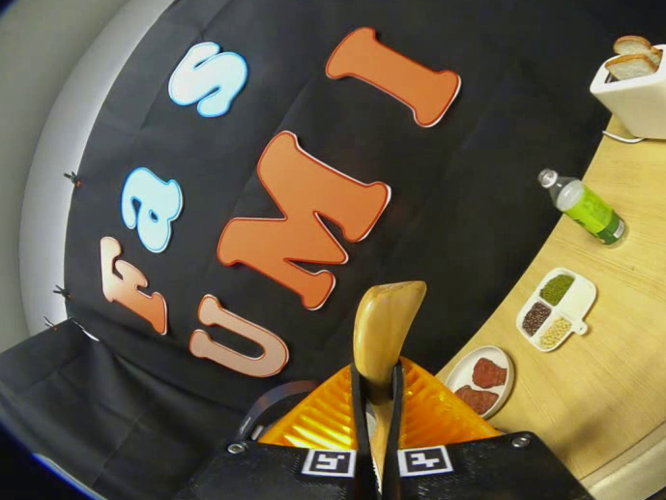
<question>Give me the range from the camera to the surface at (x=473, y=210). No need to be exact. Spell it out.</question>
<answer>sixty-three centimetres</answer>
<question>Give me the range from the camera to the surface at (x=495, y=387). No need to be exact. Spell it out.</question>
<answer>fifty centimetres</answer>
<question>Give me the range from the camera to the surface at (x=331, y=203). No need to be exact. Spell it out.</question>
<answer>sixty-six centimetres</answer>
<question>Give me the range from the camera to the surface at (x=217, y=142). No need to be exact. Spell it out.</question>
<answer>sixty-five centimetres</answer>
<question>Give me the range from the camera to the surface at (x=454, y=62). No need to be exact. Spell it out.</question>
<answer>fifty-three centimetres</answer>
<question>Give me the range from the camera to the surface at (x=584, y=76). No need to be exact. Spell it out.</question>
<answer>forty-seven centimetres</answer>
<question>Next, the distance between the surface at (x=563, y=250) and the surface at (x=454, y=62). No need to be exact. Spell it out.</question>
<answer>fifty-four centimetres</answer>
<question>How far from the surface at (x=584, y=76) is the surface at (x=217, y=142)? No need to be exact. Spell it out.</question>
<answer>ninety-six centimetres</answer>
